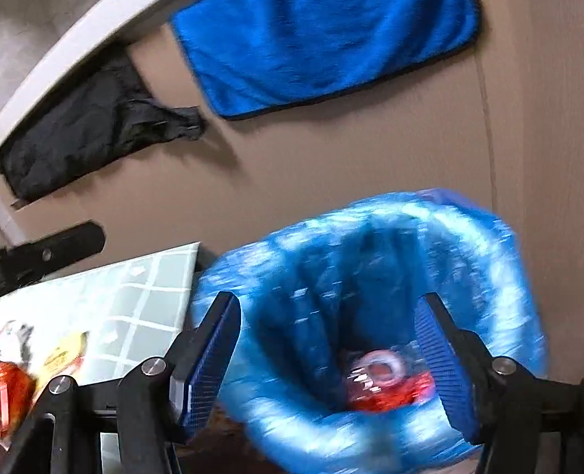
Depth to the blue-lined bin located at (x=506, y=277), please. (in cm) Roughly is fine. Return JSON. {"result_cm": 19}
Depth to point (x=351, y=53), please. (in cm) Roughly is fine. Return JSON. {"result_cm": 33}
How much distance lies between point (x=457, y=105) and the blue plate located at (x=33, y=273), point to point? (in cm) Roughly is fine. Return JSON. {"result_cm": null}
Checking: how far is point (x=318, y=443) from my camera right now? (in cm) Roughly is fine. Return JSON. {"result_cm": 17}
